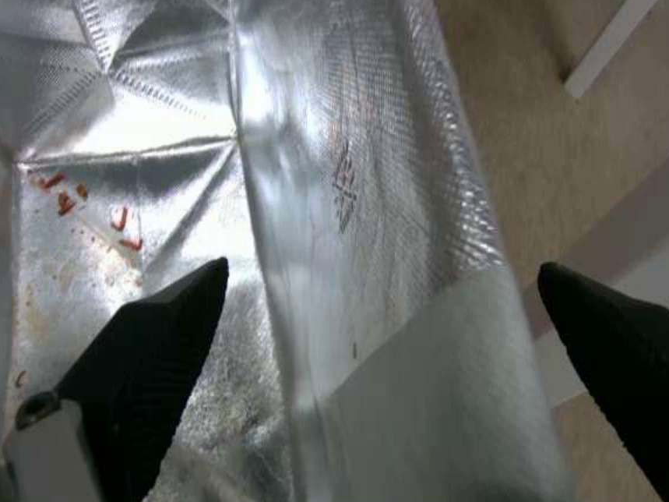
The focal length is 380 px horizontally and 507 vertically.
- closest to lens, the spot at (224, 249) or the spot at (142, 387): The spot at (142, 387).
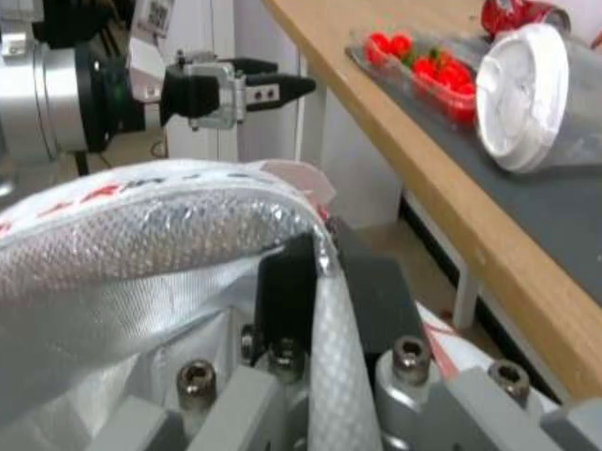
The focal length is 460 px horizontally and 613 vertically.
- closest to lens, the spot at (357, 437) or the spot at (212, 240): The spot at (357, 437).
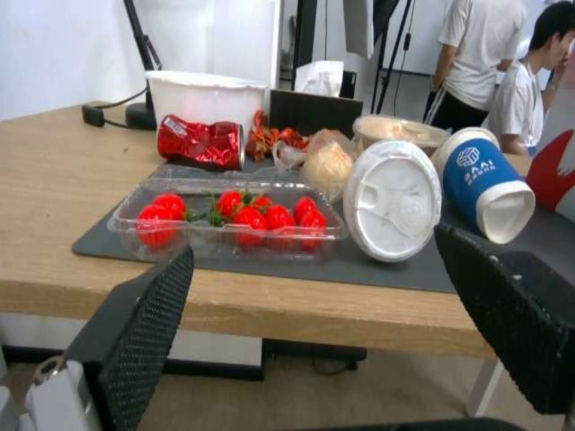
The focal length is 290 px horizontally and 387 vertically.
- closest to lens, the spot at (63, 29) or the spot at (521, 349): The spot at (521, 349).
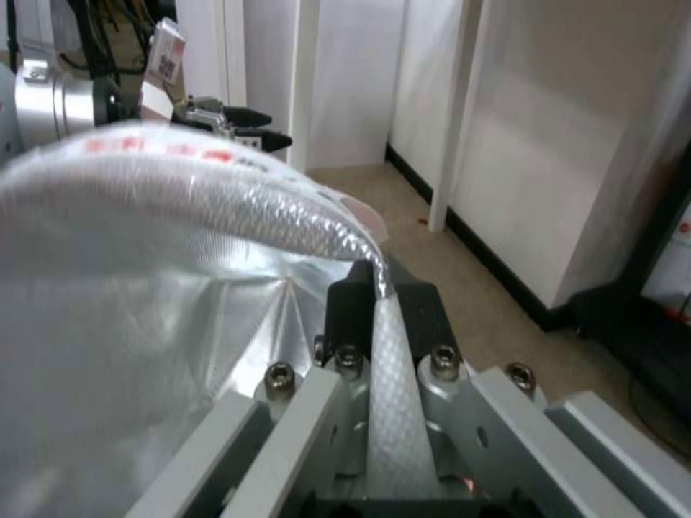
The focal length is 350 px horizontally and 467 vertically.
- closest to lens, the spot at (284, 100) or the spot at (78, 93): The spot at (78, 93).
